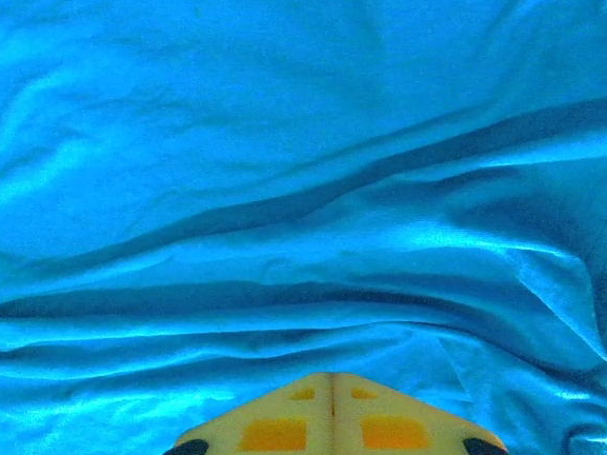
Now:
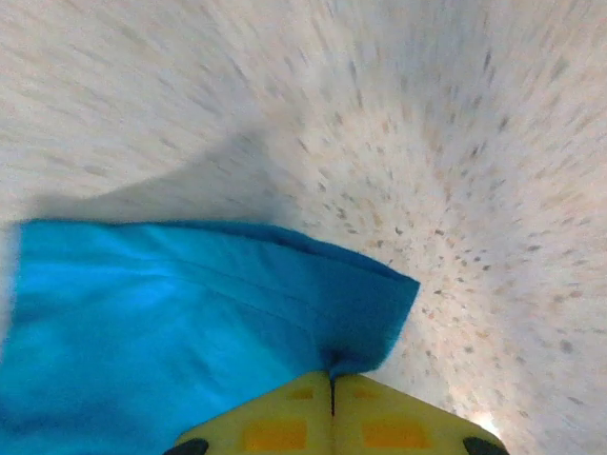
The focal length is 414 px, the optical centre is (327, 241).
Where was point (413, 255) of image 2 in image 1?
out of view
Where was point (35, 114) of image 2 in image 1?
out of view
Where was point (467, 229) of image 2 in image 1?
out of view
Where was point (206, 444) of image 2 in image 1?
on the gripper
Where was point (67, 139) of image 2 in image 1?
out of view
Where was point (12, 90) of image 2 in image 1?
out of view
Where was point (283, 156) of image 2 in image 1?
out of view
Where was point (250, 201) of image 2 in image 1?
out of view
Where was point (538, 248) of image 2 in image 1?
out of view
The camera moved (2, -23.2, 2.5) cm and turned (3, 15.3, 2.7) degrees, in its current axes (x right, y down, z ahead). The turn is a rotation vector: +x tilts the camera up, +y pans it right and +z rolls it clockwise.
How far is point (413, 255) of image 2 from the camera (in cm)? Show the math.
In image 1: out of view, so can't triangulate
Depth ≈ 15.8 cm
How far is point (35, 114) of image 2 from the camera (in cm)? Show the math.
In image 1: out of view, so can't triangulate
Depth ≈ 15.7 cm
